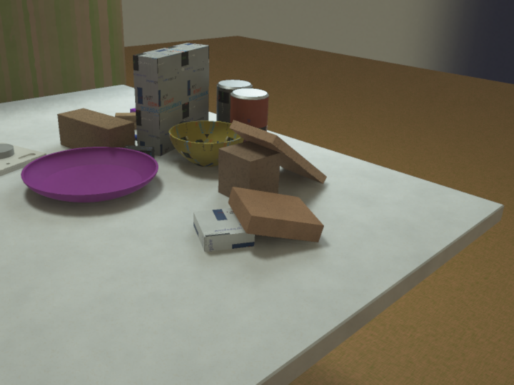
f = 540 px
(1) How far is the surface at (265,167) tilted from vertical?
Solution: roughly 0 deg
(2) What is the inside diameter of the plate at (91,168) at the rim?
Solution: roughly 8.0 inches
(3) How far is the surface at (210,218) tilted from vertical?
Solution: roughly 90 deg
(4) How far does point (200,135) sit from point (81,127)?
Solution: roughly 8.7 inches
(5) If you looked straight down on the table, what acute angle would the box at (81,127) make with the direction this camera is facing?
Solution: roughly 56 deg
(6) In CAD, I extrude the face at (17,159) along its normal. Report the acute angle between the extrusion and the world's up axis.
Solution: roughly 4 deg
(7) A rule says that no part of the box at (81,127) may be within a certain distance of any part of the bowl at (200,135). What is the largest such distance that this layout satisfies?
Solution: roughly 2.9 inches
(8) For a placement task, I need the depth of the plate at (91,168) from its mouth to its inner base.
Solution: roughly 0.9 inches
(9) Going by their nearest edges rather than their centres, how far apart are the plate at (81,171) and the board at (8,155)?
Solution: roughly 2.0 inches
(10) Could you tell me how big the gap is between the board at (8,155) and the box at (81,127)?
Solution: roughly 2.5 inches
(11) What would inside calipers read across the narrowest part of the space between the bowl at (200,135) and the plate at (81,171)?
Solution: roughly 1.8 inches
